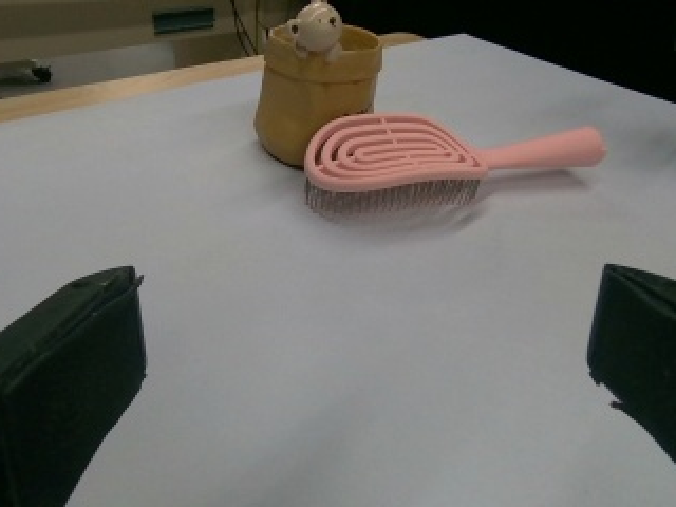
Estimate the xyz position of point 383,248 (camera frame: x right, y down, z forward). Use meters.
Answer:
(0.025, -0.003, 0.262)

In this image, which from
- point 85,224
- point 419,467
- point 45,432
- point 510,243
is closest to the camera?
point 45,432

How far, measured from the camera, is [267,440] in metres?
0.17

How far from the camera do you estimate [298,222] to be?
27.1 cm

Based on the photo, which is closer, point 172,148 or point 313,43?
point 313,43

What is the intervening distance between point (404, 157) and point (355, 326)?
119 millimetres

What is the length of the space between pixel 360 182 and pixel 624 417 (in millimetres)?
165

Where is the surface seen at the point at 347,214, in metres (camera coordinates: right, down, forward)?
(0.005, -0.024, 0.283)

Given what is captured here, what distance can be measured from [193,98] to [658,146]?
1.370ft

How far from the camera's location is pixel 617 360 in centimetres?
7.7

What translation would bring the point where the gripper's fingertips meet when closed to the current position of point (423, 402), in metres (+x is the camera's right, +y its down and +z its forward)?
(0.030, 0.053, 0.073)

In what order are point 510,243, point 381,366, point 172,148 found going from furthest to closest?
point 172,148
point 510,243
point 381,366

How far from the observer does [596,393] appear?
20.2 cm

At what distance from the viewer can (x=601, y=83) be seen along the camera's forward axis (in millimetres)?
553

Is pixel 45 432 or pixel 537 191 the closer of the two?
pixel 45 432

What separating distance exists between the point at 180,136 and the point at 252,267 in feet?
0.51

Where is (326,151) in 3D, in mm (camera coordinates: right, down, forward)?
(-7, -62, 277)

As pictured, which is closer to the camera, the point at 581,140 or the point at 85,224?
the point at 85,224

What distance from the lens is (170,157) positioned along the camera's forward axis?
31.1cm

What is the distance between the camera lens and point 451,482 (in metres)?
0.16

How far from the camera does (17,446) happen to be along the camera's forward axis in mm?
59

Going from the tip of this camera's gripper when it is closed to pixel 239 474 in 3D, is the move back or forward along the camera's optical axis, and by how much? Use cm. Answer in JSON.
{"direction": "forward", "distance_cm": 4.1}

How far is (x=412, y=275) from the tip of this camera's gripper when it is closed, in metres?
0.14

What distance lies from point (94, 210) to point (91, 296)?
20.8 cm

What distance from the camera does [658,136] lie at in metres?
0.44

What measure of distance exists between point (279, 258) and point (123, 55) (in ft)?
7.15

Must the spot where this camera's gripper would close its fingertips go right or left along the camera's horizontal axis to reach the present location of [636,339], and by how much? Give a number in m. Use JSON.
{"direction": "right", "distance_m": 0.042}
